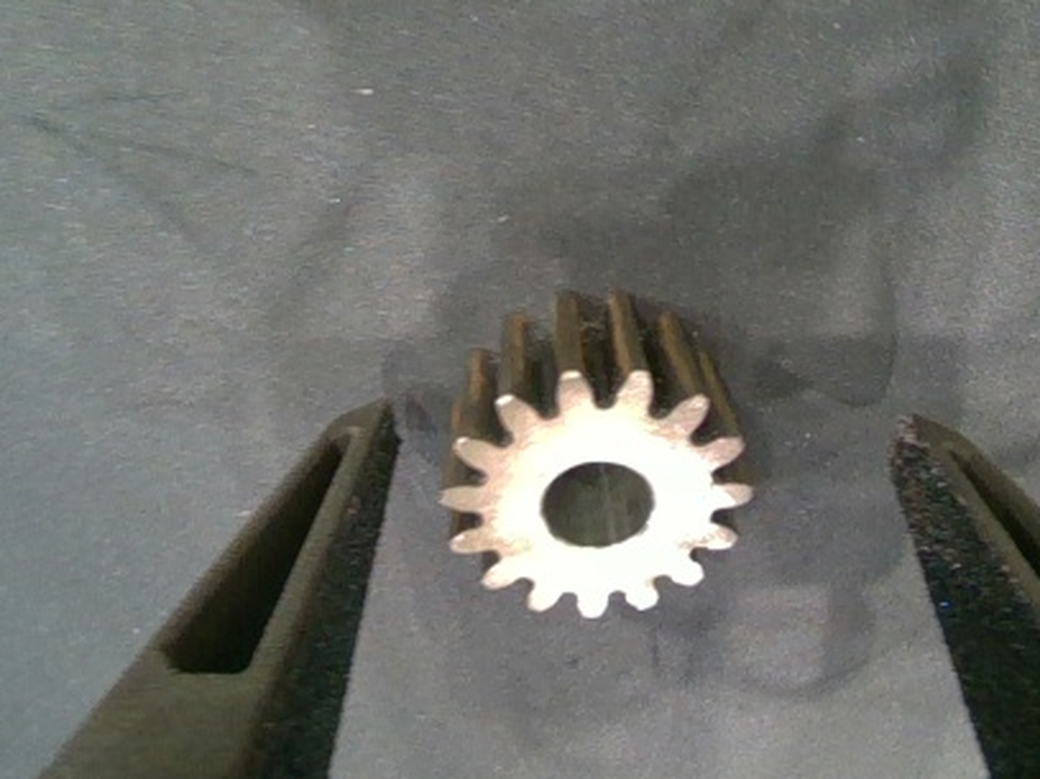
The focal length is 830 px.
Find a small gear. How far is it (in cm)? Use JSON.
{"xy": [594, 473], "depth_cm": 12.0}
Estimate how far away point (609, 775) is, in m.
0.19
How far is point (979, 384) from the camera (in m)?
0.14
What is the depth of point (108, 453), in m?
0.13
